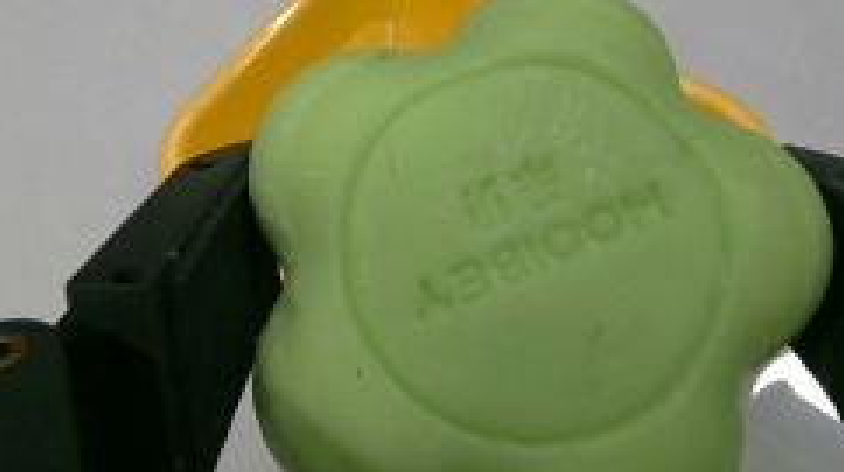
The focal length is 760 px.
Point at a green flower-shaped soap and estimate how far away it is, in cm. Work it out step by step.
Pixel: (551, 242)
Endpoints: (253, 196), (789, 332)
Size in pixels = sqrt((789 - 253)^2 + (332 - 196)^2) = 553 px
Physical size: about 5.5 cm
Depth = focal length * physical size / size in pixels = 760 * 5.5 / 553 = 7.6 cm
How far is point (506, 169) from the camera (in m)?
0.070
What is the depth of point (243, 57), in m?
0.197
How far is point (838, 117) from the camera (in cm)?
21.1
